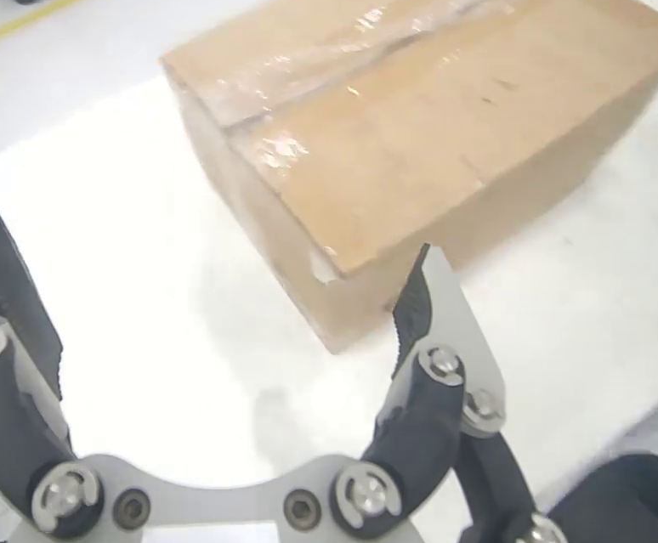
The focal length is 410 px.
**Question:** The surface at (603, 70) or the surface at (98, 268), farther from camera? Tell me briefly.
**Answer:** The surface at (98, 268) is farther.

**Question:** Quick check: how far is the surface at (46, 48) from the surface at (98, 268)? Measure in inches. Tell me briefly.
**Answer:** They're about 68.3 inches apart.

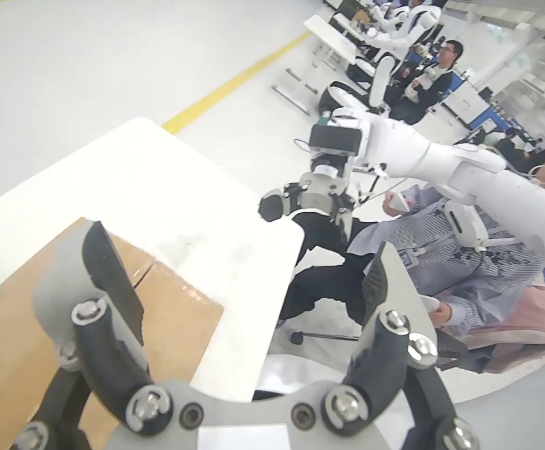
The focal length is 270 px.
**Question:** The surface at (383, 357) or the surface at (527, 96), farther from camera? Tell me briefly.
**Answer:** The surface at (527, 96) is farther.

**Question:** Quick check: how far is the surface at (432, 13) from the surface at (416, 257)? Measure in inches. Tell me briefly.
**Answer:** They're about 101.9 inches apart.

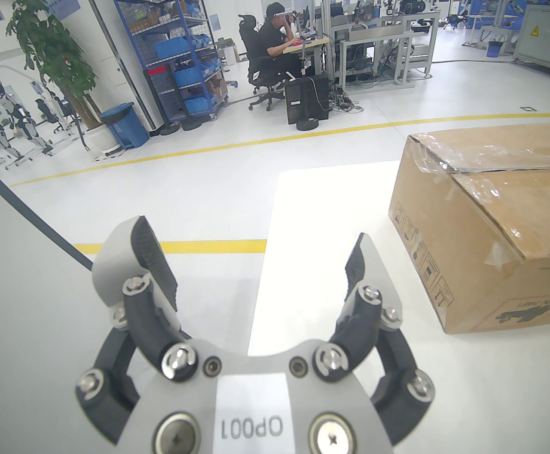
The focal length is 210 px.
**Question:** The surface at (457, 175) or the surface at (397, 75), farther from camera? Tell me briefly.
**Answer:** The surface at (397, 75) is farther.

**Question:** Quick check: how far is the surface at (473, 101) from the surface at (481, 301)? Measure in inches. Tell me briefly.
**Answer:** They're about 123.6 inches apart.

